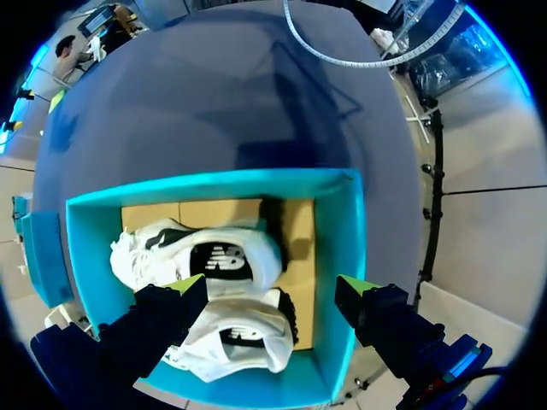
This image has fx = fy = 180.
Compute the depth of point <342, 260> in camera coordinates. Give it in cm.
16.1 cm

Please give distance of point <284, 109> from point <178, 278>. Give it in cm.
29.0 cm

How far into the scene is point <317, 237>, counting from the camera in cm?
25.5 cm

